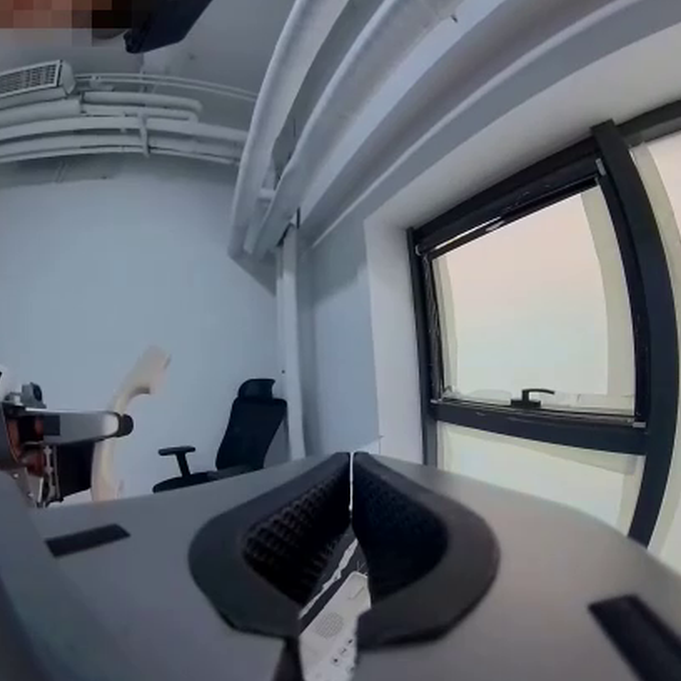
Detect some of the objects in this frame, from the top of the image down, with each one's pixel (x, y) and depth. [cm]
1. white pipe: [287, 316], 157.4 cm
2. black office chair: [256, 414], 165.4 cm

